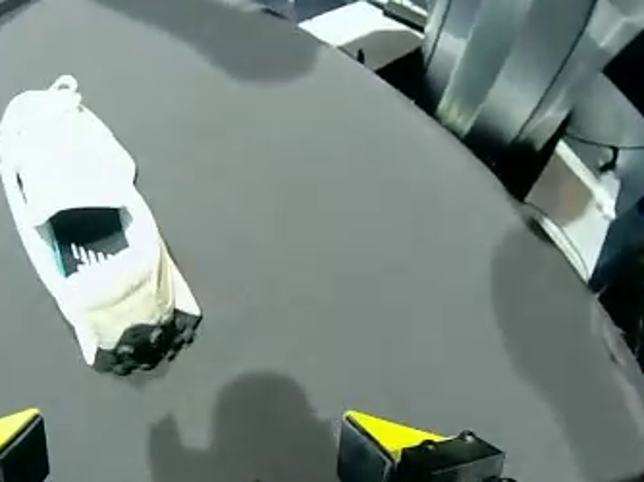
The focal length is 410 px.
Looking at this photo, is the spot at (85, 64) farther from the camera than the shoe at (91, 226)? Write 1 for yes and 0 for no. 1
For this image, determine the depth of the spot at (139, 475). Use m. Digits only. 0.228
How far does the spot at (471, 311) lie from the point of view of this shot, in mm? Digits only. 346
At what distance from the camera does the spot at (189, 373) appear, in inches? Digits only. 10.7
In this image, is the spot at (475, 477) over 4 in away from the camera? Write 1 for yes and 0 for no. 0
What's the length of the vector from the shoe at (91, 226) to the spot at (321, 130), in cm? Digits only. 24.4
